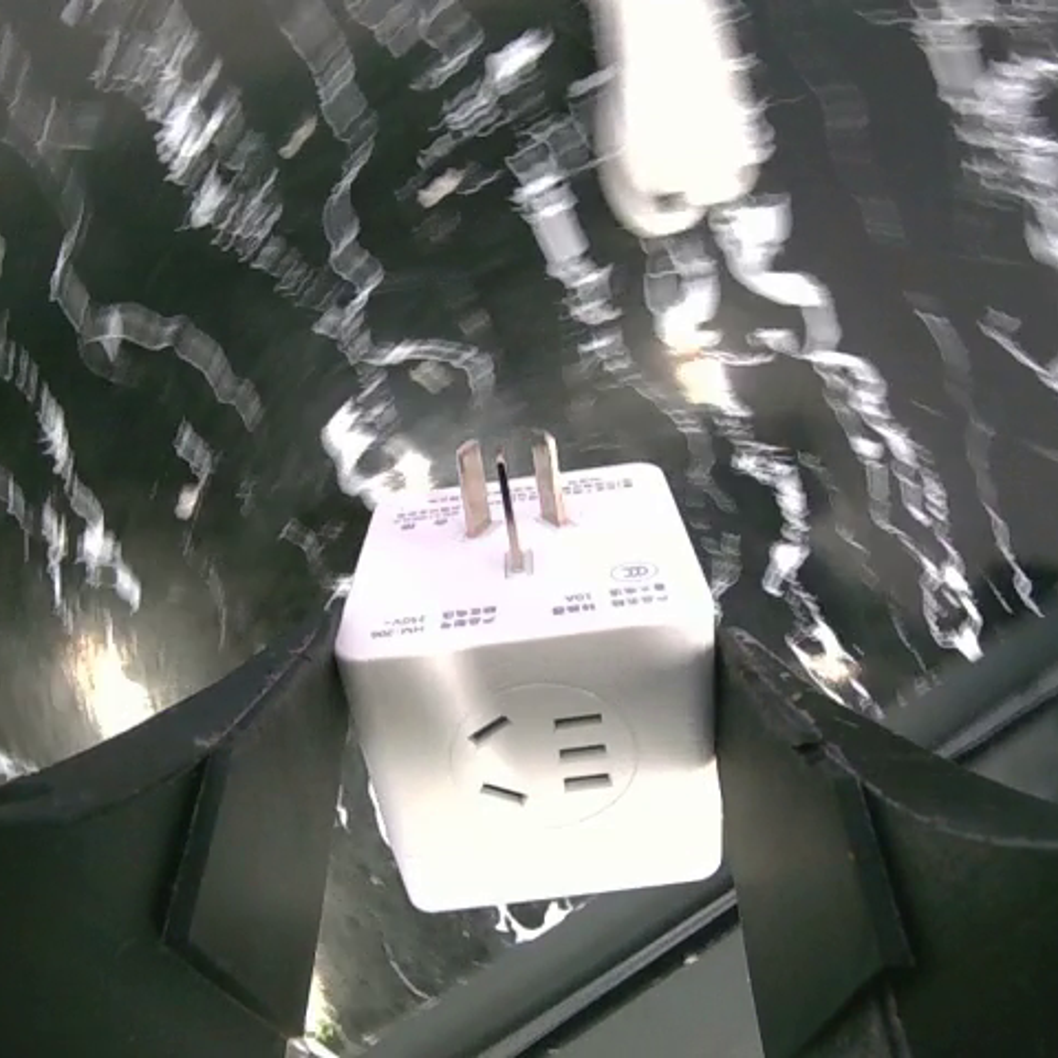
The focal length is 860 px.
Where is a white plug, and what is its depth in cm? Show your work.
Location: (527, 644)
Edges: (346, 688), (712, 648)
Size in the image = √((712 − 346)² + (688 − 648)²) = 368 px
Actual size ≈ 5.6 cm
Distance = focal length × actual size / size in the image = 860 × 5.6 / 368 = 13.1 cm
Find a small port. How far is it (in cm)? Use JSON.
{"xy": [600, 781], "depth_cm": 13.9}
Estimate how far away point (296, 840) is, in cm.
11.0
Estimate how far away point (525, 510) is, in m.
0.159
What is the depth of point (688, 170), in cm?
29.5
